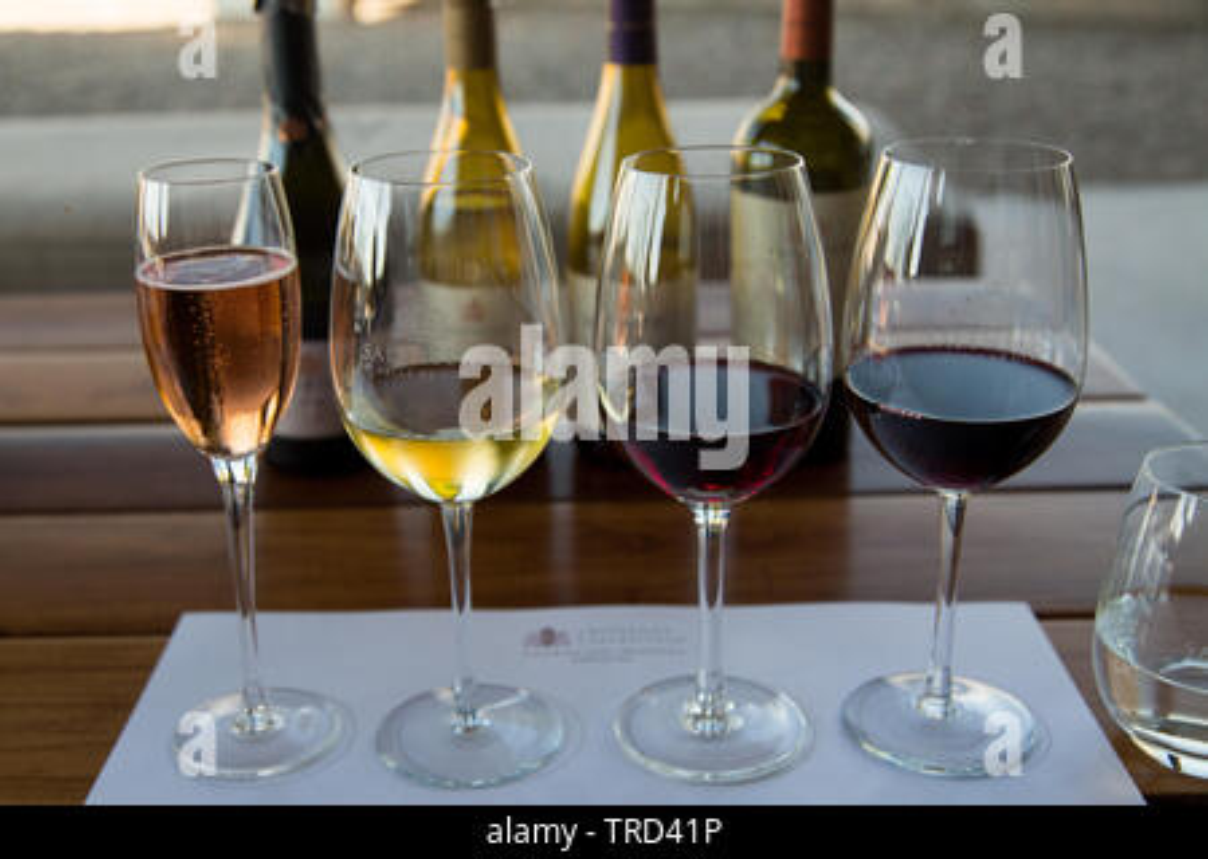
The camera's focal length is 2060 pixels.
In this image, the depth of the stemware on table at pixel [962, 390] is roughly 29 inches.
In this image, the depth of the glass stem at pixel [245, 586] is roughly 30 inches.
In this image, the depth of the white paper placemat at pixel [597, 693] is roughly 30 inches.
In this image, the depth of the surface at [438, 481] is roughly 28 inches.
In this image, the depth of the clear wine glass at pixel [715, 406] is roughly 28 inches.
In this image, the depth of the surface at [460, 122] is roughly 40 inches.
